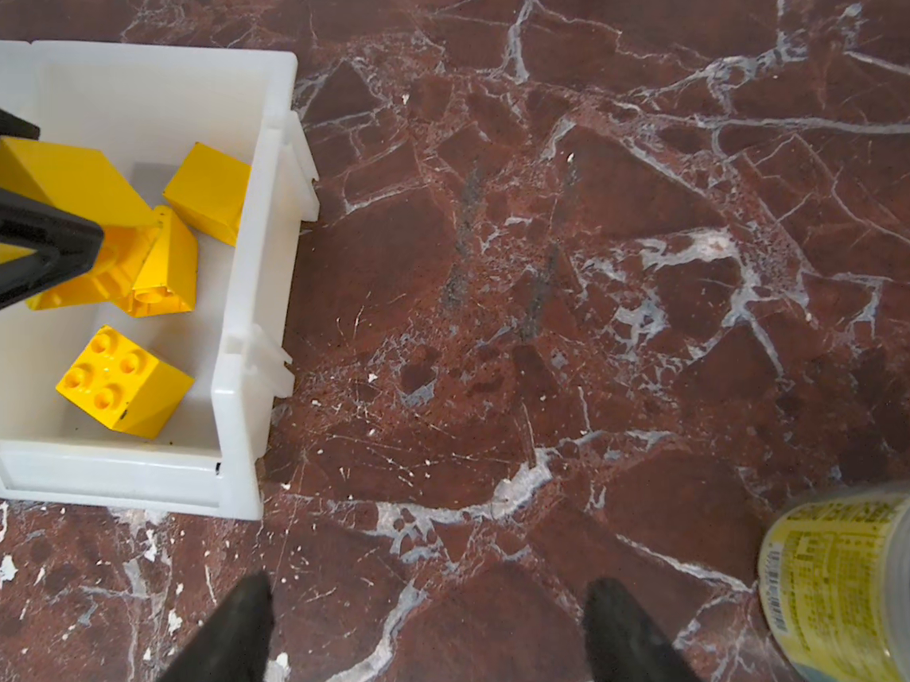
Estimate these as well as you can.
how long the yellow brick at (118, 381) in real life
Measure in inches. approximately 2 in
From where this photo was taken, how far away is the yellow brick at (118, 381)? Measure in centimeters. approximately 23 cm
